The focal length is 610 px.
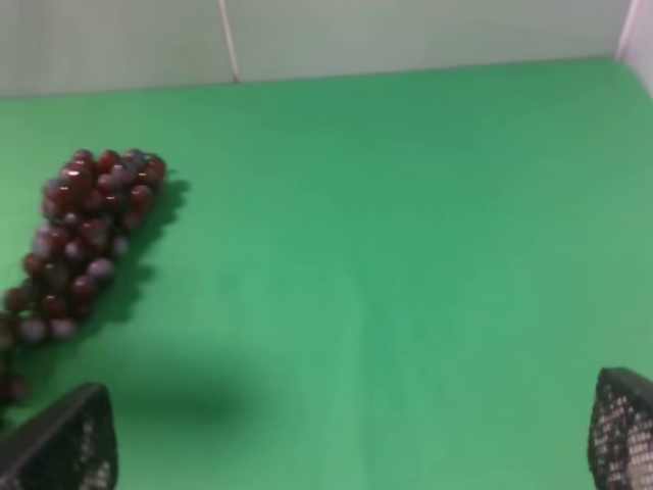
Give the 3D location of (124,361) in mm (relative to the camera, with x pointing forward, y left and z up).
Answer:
(428, 138, -78)

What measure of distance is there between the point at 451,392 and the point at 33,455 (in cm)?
34.1

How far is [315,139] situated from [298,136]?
0.72 inches

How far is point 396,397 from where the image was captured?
399mm

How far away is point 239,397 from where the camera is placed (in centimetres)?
40.4

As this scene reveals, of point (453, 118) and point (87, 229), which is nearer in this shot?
point (87, 229)

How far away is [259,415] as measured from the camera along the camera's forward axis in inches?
15.53

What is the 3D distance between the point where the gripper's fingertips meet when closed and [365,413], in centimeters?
28.3

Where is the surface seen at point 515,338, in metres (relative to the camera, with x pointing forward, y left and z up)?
(0.426, -0.132, -0.061)

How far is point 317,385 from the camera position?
1.338ft

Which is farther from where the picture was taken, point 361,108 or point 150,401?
point 361,108

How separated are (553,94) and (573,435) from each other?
38.1 centimetres

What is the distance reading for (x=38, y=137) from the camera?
2.024ft

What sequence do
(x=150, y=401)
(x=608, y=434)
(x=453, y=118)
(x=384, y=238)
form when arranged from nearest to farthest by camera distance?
(x=608, y=434), (x=150, y=401), (x=384, y=238), (x=453, y=118)

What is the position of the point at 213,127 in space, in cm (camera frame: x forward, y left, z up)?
(61.9, 11.1, 12.3)

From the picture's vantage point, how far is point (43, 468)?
0.298 ft

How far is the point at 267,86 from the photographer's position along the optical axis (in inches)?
26.29

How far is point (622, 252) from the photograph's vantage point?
1.565ft

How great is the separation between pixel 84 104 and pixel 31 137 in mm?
67

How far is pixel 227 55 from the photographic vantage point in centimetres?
64.5

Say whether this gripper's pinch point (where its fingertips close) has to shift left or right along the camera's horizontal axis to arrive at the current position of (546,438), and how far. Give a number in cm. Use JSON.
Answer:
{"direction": "right", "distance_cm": 13.0}

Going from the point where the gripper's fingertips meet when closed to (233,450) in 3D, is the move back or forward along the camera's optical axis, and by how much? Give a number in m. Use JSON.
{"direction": "forward", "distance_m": 0.259}

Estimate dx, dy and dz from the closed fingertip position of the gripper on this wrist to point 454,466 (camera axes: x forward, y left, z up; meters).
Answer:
(0.246, -0.072, -0.097)

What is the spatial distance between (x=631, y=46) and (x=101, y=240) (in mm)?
568

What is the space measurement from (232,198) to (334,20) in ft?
0.734

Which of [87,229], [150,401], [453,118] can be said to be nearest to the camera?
[150,401]

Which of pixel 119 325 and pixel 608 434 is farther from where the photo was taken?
pixel 119 325
